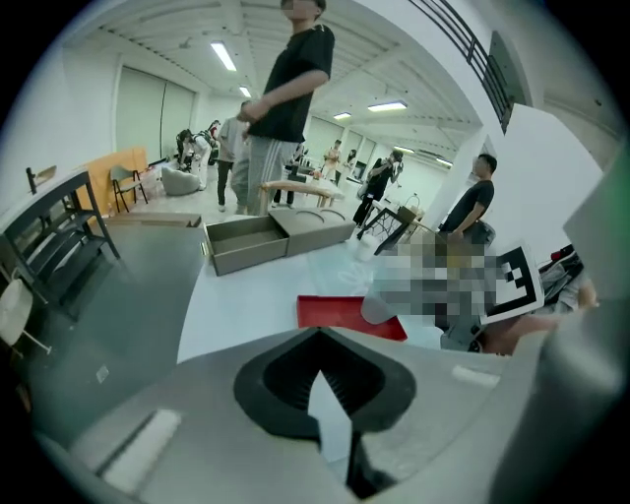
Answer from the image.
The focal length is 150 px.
- Compute the norm of the vector from the tray at (x=345, y=312) to point (x=373, y=148). Answer in centimeters.
- I'd say 615.2 centimeters.
- Which has the lower depth value, point (x=289, y=226) or the tray at (x=345, y=312)?
- Looks like the tray at (x=345, y=312).
- How far from point (x=289, y=226) is point (x=312, y=334)? Answer in centimeters.
- Best guess: 26.9 centimeters.
- Compared with point (x=312, y=334), is point (x=387, y=315) farther from the camera? True or false?
- True
- How distant is point (x=193, y=178) from point (x=387, y=315)? Answer in centimeters.
- About 344.5 centimeters apart.
- Along the viewing direction, how far away is point (x=375, y=356)? Answer in centimeters.
- It's about 6.2 centimeters away.
- I need to know which of point (x=316, y=276) and point (x=373, y=148) is farther from the camera.
- Probably point (x=373, y=148).
